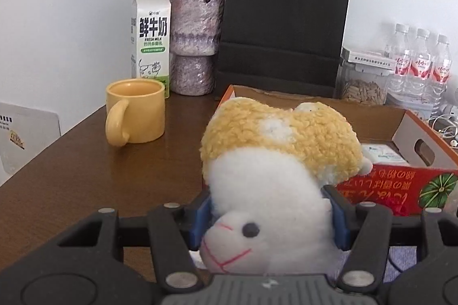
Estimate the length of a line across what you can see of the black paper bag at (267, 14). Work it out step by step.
True size ≈ 25.0 cm
Edge pixels: (224, 9), (344, 25)
Apparent size = √((344 - 224)² + (25 - 9)²) = 121 px
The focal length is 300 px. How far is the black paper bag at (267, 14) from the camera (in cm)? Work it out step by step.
Distance from the camera = focal length × true size / apparent size = 300 × 25.0 / 121 = 62.0 cm
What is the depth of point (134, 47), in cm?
56.3
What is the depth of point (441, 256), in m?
0.06
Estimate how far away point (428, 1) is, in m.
0.67
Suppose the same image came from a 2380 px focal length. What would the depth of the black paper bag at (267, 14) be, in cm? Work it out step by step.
Distance from the camera = focal length × true size / apparent size = 2380 × 25.0 / 121 = 491.7 cm
